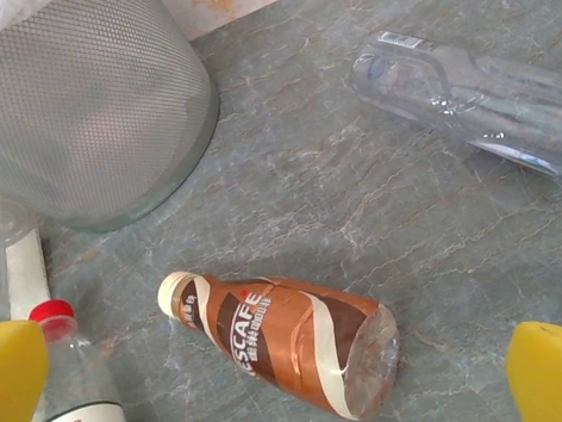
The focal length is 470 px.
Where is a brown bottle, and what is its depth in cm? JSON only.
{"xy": [322, 343], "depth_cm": 22.2}
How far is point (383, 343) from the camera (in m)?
0.238
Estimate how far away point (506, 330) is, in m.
0.246
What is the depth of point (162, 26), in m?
0.385
